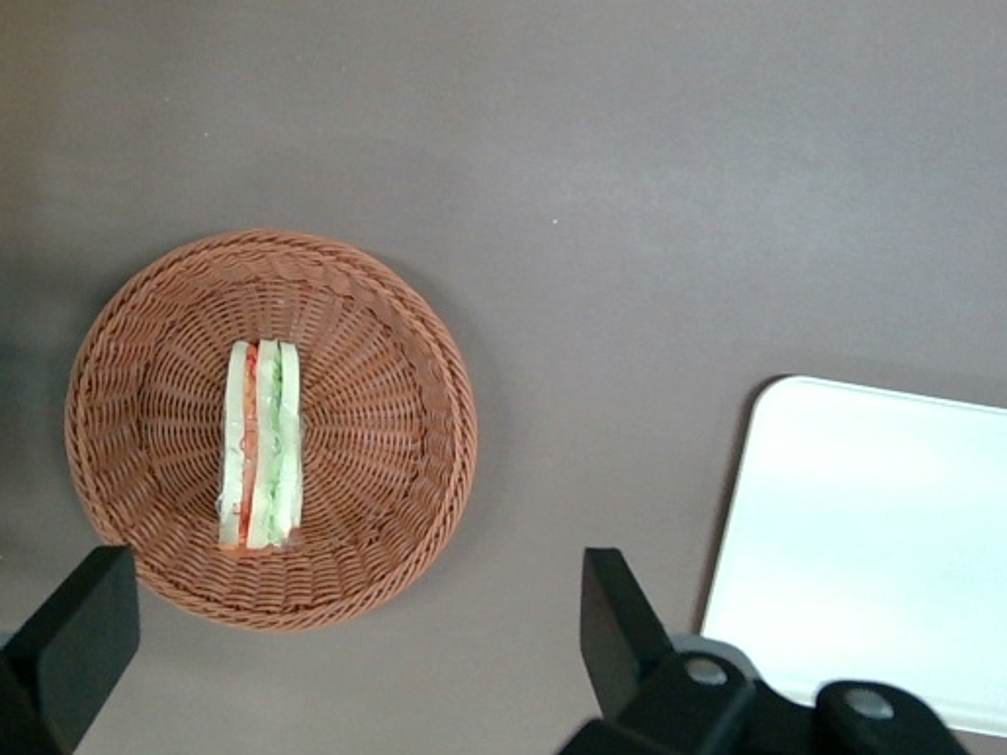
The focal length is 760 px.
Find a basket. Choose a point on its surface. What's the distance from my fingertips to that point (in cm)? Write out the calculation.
Where the fingertips would meet: at (365, 558), depth ≈ 16.3 cm
Basket: at (141, 423), depth ≈ 58.0 cm
Ahead = object depth − fingertip depth = 58.0 − 16.3 = 41.7 cm
Right of the fingertips ≈ -20.2 cm
Down from the fingertips ≈ 3.0 cm
Total distance = √(ahead² + right² + down²) = √(41.7² + (-20.2)² + 3.0²) = 46.4 cm
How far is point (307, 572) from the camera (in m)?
0.58
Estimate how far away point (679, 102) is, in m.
0.56
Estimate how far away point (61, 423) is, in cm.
59.2
